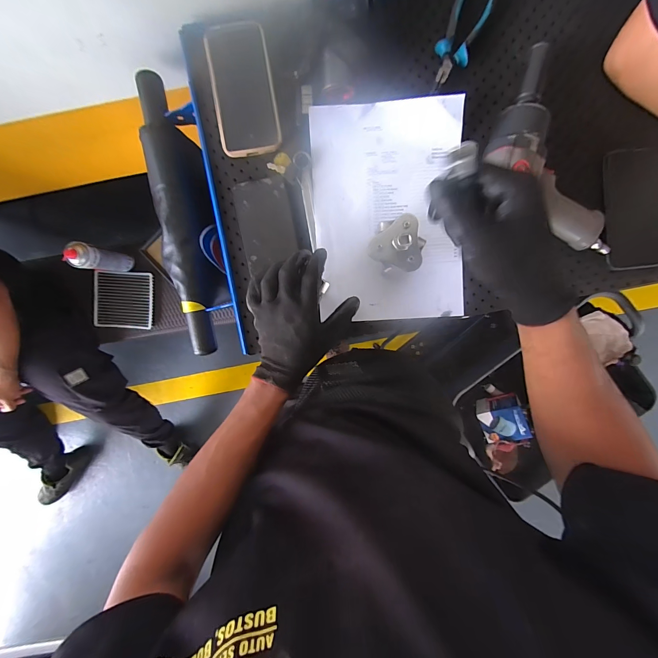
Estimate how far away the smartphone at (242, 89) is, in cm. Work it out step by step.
Edges: (231, 22), (254, 156)
Actual span across the view ≈ 18.6 cm
Span in pixels = √((254 - 231)² + (156 - 22)²) = 136 px
Focal length ≈ 320 px
Distance from the camera = focal length × actual span / span in pixels = 320 × 18.6 / 136 = 43.8 cm
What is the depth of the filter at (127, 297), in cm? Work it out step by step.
Edges: (93, 301), (154, 301)
Actual span across the view ≈ 19.7 cm
Span in pixels = 154 - 93 = 61 px
Distance from the camera = focal length × actual span / span in pixels = 320 × 19.7 / 61 = 103.3 cm
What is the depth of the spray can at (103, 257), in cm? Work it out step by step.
Edges: (63, 250), (133, 268)
Actual span across the view ≈ 20.7 cm
Span in pixels = √((133 - 63)² + (268 - 250)²) = 72 px
Distance from the camera = focal length × actual span / span in pixels = 320 × 20.7 / 72 = 92.0 cm
